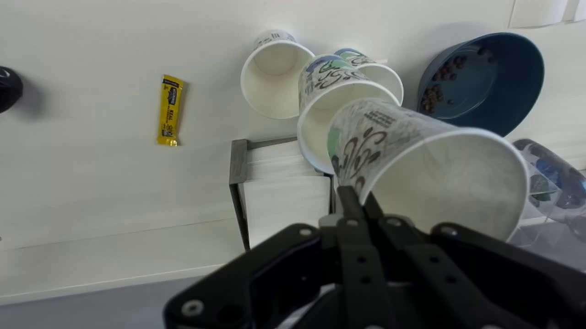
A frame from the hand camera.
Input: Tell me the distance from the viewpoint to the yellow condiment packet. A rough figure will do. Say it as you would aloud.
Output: four hundred fifty-seven millimetres
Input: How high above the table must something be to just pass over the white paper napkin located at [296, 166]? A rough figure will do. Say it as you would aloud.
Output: eighty-five millimetres
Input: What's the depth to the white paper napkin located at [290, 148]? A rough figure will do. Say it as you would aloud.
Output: five hundred nine millimetres
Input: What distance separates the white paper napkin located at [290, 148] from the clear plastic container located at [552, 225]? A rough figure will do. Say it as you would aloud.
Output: four hundred forty-eight millimetres
